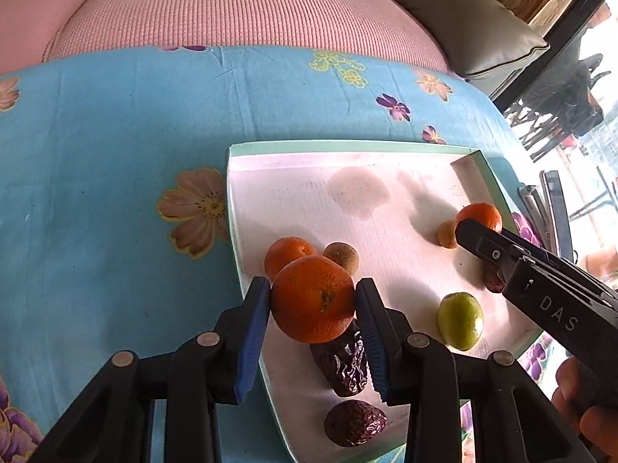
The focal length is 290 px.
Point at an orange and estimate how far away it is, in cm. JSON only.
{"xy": [313, 292], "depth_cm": 11.1}
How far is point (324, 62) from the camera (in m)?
0.331
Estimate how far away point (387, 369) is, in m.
0.066
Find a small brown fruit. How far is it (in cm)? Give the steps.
Location: (340, 253)
Edges: (328, 244), (358, 266)
Apparent size = sqrt((358 - 328)^2 + (266 - 244)^2) = 37 px
Physical size ≈ 2.5 cm
Depth = focal length * physical size / apparent size = 290 * 2.5 / 37 = 19.6 cm
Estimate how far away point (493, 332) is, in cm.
23.0
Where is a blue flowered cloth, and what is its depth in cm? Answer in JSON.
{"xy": [76, 230], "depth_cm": 16.1}
